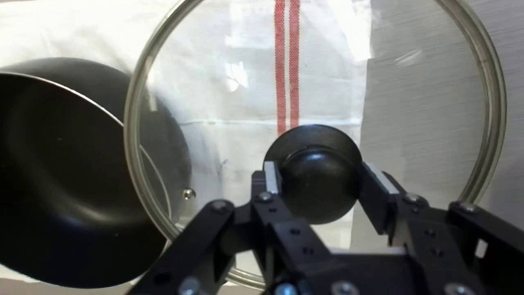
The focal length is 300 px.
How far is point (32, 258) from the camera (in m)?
0.350
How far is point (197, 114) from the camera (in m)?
0.351
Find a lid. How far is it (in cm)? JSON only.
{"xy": [379, 69], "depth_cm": 31.3}
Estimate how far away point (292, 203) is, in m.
0.166
